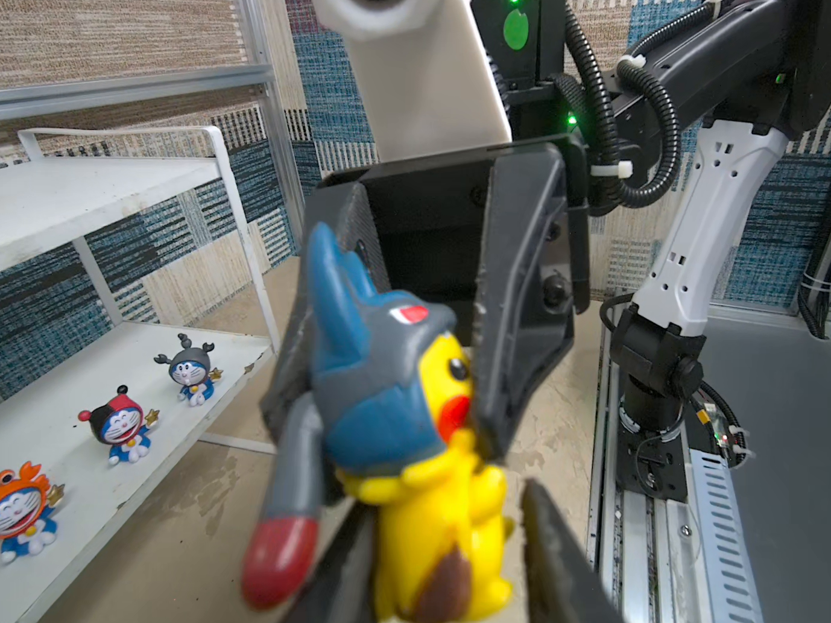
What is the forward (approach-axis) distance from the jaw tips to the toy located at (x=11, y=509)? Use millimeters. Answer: 94
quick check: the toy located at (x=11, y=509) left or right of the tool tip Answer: left
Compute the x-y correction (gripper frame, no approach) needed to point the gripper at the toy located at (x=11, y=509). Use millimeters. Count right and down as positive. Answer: [-255, 131]
